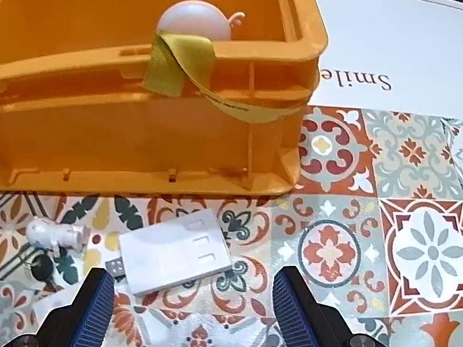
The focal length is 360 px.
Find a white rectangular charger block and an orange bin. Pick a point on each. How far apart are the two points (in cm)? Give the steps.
White rectangular charger block: at (179, 250), depth: about 25.1 cm
Orange bin: at (61, 32), depth: about 34.6 cm
Difference in the image plane: about 25.4 cm
Depth difference = 34.6 - 25.1 = 9.5 cm
Total distance = sqrt(difference in the image plane^2 + depth difference^2) = sqrt(25.4^2 + 9.5^2) = 27.1 cm
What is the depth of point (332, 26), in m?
0.394
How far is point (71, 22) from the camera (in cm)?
33.5
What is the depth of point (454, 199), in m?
0.257
